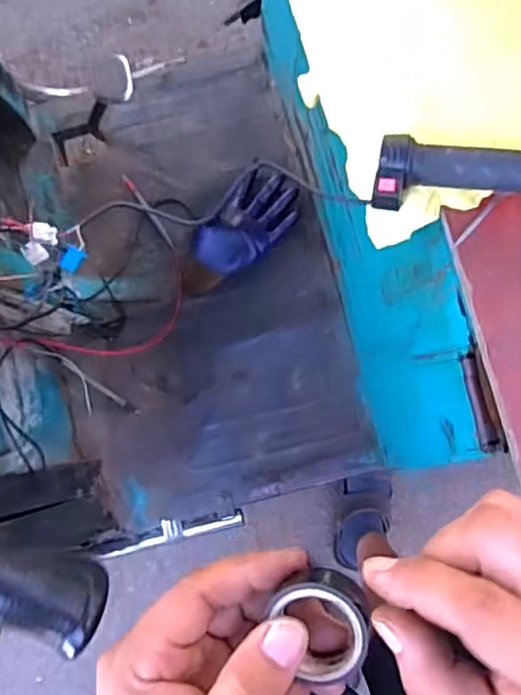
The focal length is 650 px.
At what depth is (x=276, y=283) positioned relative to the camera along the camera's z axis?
101.1cm

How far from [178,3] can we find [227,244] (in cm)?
73.7

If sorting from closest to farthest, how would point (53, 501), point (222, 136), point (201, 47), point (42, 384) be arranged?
point (53, 501), point (42, 384), point (222, 136), point (201, 47)

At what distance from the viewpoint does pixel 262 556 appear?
0.268 meters

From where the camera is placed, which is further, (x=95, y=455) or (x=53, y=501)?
(x=95, y=455)

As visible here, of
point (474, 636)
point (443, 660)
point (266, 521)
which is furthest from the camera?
point (266, 521)

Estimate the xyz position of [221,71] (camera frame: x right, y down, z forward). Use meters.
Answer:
(-0.062, -0.450, 1.105)

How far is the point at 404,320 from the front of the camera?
2.379ft

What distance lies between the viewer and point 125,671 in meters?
0.252

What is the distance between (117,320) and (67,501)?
295mm

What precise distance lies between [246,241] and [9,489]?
49.7 cm

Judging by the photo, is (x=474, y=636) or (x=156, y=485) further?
(x=156, y=485)

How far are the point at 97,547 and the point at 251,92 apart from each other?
2.470 ft

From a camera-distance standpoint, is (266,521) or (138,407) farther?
(266,521)

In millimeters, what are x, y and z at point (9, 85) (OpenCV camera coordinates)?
(-366, -379, 995)

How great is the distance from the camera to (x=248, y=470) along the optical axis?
959 millimetres

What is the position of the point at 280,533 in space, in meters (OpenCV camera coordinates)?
(0.041, 0.382, 1.284)

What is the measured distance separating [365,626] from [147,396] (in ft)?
2.516

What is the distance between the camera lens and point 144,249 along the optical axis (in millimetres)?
1038

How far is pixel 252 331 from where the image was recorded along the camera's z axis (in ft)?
3.315

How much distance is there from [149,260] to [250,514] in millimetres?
569

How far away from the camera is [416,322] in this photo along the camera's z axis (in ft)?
2.283

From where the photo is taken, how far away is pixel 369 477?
48.43 inches
